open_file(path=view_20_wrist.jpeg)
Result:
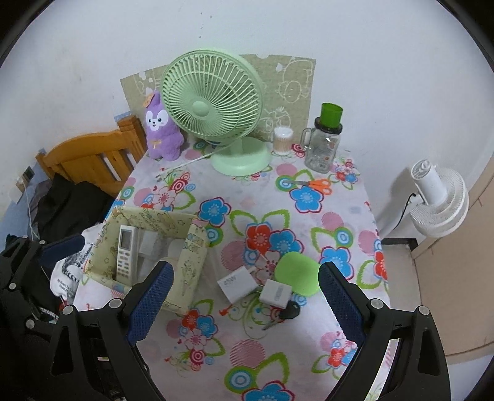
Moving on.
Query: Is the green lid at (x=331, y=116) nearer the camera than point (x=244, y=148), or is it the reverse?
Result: The green lid at (x=331, y=116).
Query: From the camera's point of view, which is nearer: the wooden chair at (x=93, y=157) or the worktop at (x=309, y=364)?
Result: The worktop.
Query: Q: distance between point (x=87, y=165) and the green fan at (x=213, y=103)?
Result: 82.6 cm.
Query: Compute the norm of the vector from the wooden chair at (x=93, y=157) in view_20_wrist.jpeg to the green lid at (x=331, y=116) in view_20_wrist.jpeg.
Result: 94.0 cm.
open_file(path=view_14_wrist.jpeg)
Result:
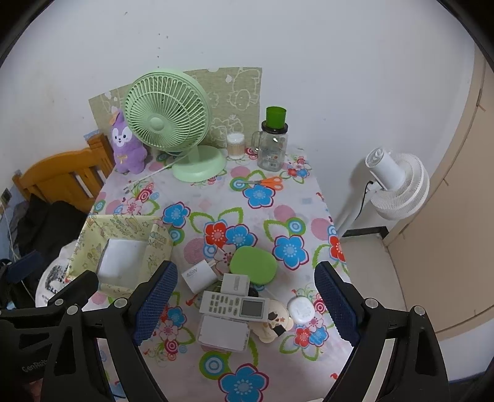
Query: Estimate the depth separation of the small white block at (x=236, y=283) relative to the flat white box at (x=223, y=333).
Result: 5.7 cm.
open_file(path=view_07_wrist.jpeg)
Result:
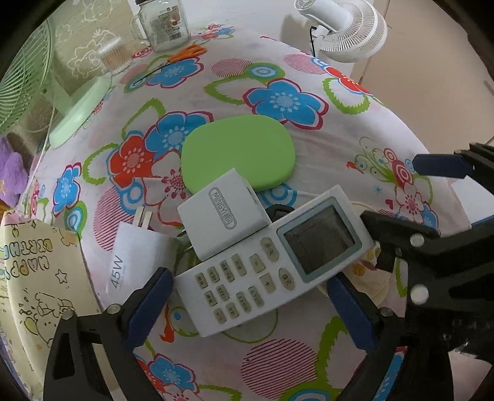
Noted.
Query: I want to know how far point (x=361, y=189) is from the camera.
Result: 13.5 cm.
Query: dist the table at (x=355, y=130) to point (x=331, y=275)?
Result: 14.2 cm.
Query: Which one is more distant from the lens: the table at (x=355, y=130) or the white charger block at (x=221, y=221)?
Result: The table.
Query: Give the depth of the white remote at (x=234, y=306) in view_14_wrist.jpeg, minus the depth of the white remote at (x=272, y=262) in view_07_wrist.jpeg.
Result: 19.8 cm.
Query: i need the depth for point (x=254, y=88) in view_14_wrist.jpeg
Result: 48.2 cm.
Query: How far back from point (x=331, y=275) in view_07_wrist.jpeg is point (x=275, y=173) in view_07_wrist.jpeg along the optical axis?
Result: 4.2 cm.
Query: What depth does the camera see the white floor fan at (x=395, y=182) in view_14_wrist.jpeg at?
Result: 52.6 cm.
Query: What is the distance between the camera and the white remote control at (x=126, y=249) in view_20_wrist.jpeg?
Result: 31.1 cm.
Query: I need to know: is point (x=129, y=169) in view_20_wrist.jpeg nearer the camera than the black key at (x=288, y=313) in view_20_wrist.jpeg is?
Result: No.
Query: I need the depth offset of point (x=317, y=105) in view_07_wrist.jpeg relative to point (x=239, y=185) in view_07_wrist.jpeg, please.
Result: 5.2 cm.
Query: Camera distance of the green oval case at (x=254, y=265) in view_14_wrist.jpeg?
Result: 36.6 cm.
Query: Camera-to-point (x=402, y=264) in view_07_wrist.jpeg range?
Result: 11.7 cm.
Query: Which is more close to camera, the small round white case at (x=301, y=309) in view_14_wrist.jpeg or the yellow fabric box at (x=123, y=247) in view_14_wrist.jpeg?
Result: The small round white case.
